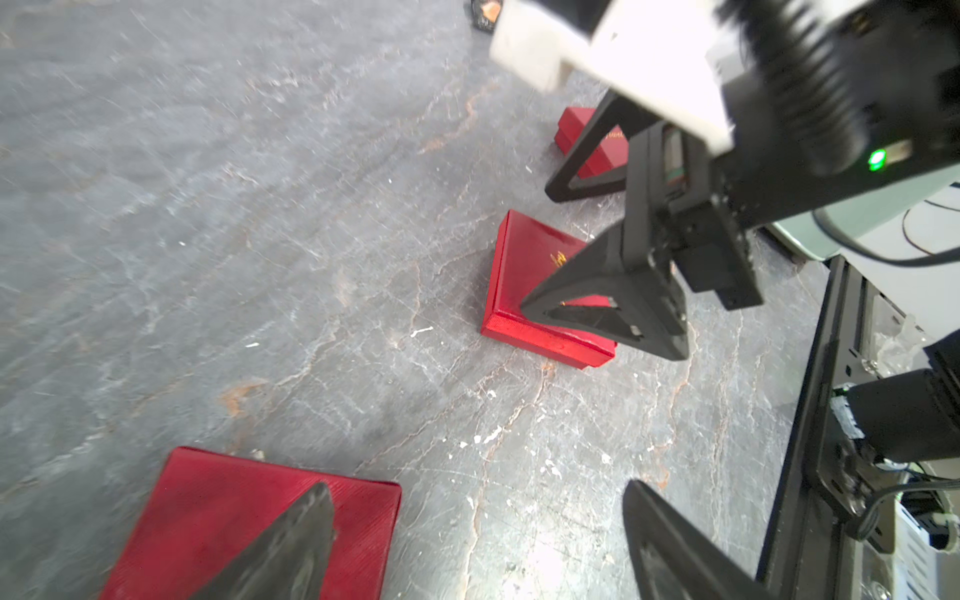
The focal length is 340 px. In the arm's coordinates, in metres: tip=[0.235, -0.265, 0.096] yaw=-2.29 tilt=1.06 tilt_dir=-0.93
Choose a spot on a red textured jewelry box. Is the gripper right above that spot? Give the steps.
Red textured jewelry box: at (535, 248)
Where the gripper would land: (413, 507)
Gap right in the picture ~ 0.062 m
Gap up in the picture ~ 0.145 m
Picture right, in the arm's axes = (cos(yaw), sin(yaw)) = (cos(-2.29), sin(-2.29)) = (-0.659, -0.752)
Picture up, in the arm's axes = (-sin(yaw), cos(yaw)) = (0.752, -0.659)
Move = gap right * picture right + gap up * picture up = 0.062 * (-0.659, -0.752) + 0.145 * (0.752, -0.659) = (0.068, -0.142) m
Target = tip + move = (0.235, -0.265) + (0.068, -0.142) = (0.303, -0.407) m
Length of the move = sqrt(0.068**2 + (-0.142)**2) = 0.157 m
Lined up (within 0.02 m)? 0.157 >= 0.02, so no
